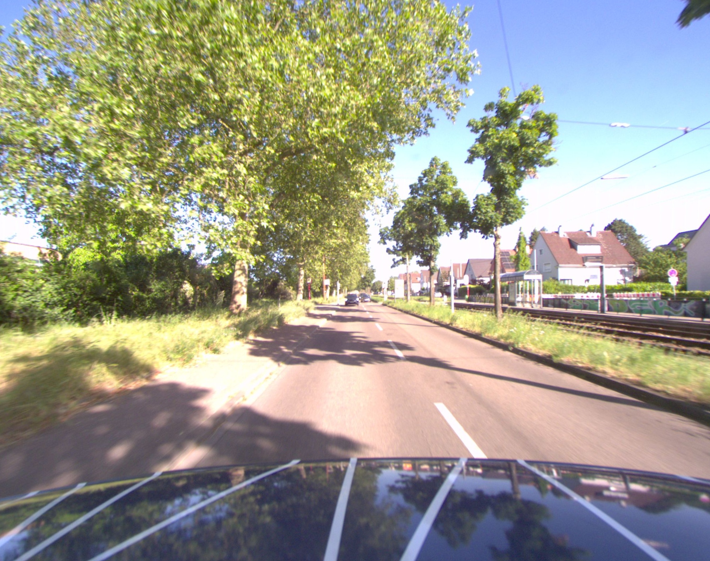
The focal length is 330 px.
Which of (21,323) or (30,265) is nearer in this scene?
(21,323)

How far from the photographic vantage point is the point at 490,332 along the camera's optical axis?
9.95 metres

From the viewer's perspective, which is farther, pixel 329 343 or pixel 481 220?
pixel 481 220

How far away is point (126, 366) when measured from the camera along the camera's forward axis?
5.29m

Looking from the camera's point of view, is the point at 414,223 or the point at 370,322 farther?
the point at 414,223

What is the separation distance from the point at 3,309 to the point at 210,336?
684cm

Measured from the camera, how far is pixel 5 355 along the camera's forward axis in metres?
6.35

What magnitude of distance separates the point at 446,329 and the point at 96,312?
14.8m

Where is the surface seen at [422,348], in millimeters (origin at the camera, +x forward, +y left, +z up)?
(9681, -2024, -2048)

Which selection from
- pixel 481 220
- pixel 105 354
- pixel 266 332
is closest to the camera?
pixel 105 354

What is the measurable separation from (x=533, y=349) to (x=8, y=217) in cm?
1567

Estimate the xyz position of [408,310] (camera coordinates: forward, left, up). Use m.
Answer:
(24.83, -4.09, -2.33)

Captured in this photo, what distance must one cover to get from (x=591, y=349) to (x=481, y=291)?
59.6 meters

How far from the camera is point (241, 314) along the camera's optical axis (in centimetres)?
1331

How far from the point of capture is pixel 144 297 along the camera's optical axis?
16.4 metres

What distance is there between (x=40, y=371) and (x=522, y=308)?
30115 mm

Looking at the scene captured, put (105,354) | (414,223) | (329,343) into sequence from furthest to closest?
(414,223), (329,343), (105,354)

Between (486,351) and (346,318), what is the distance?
13737mm

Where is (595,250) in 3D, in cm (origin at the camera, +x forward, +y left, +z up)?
(4999, -3675, 450)

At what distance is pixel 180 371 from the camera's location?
650cm

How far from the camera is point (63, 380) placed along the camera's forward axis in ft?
14.4

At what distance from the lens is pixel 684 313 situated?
14186mm

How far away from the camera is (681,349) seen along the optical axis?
8883 millimetres
